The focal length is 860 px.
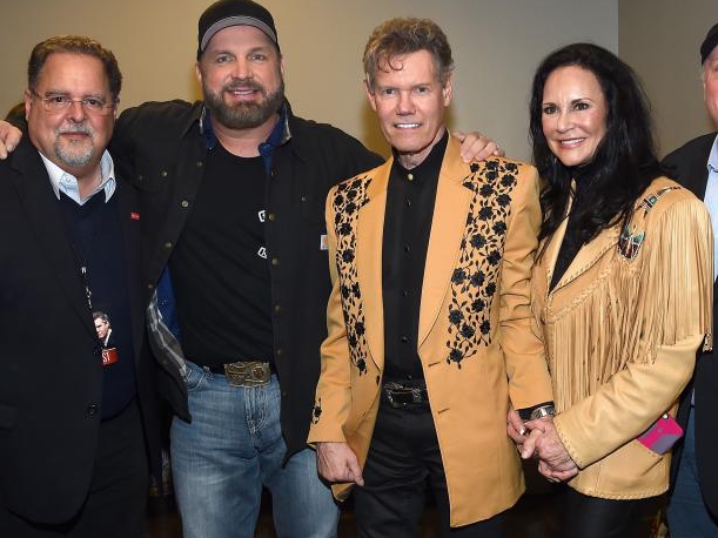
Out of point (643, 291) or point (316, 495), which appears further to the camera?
point (316, 495)

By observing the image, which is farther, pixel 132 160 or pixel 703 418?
pixel 132 160

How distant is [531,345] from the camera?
2.15 m

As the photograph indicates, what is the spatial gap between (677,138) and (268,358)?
2622mm

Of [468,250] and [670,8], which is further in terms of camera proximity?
[670,8]

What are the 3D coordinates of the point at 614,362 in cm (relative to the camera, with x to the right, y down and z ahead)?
(62, 23, 204)

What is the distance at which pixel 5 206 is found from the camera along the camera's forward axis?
7.49ft

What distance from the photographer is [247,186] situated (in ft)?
8.08

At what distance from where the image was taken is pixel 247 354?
2.43 meters

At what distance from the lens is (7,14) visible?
15.2ft

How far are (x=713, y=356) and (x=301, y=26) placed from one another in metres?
3.20

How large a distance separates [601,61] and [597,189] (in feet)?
1.04

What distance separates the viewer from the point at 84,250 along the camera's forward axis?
2394 millimetres

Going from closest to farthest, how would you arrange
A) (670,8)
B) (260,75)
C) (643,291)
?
(643,291) → (260,75) → (670,8)

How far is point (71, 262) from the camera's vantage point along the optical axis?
2.31 m

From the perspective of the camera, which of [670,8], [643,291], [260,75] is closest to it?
[643,291]

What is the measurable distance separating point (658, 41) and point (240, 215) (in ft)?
9.11

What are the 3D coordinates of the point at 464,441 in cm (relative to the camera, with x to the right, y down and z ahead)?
(26, 43, 212)

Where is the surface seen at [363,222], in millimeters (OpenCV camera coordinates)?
(14, -121, 2251)

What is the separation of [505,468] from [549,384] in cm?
25

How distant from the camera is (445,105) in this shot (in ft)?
7.40

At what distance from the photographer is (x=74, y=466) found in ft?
7.68

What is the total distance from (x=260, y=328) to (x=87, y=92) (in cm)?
78
